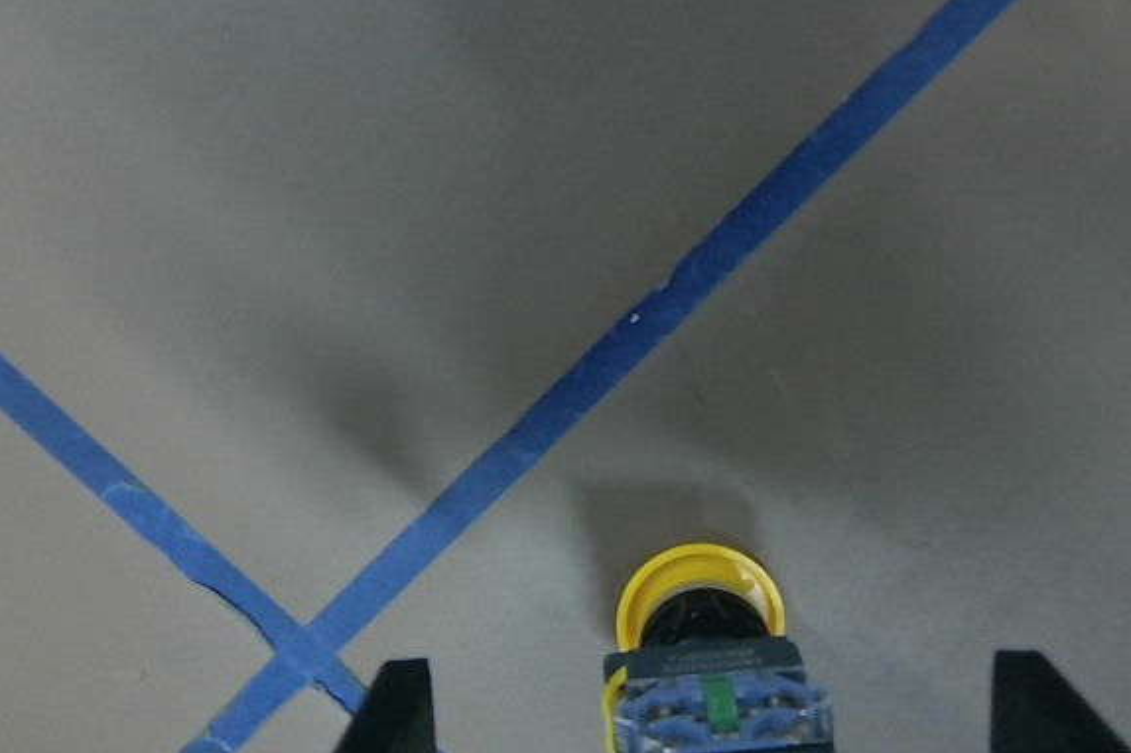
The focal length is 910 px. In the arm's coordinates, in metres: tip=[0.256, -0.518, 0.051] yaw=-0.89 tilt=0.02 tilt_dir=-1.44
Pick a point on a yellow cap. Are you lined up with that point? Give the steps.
Yellow cap: at (682, 568)
Spot straight below the gripper: (704, 674)
Gap right in the picture ≈ -0.002 m
Gap up in the picture ≈ 0.001 m
Picture right, in the arm's axes = (cos(yaw), sin(yaw)) = (cos(-0.89), sin(-0.89)) = (0.629, -0.777)
Picture up, in the arm's axes = (-sin(yaw), cos(yaw)) = (0.777, 0.629)
Move = gap right × picture right + gap up × picture up = -0.002 × (0.629, -0.777) + 0.001 × (0.777, 0.629) = (0.000, 0.002) m
Goal = tip + move = (0.256, -0.518) + (0.000, 0.002) = (0.256, -0.516) m
Distance to move = √(0.000² + 0.002²) = 0.002 m
Lined up (within 0.02 m)? 0.002 < 0.02, so yes
